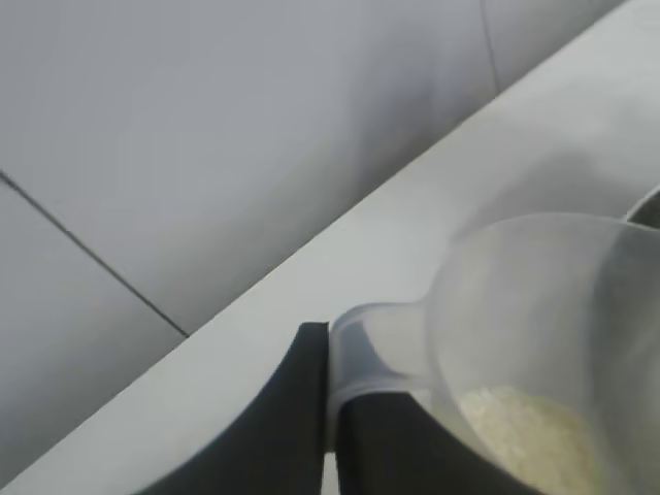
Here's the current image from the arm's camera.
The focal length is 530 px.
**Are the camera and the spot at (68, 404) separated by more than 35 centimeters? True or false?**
True

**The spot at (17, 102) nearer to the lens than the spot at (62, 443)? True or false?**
True

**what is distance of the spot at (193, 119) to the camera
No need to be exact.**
41 centimeters

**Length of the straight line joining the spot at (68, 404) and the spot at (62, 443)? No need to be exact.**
5 centimeters

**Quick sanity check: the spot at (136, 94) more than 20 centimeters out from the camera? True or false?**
True

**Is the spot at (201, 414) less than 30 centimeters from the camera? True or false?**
False

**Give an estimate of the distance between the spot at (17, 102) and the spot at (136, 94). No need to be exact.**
7 centimeters

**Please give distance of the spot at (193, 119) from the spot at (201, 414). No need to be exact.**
22 centimeters

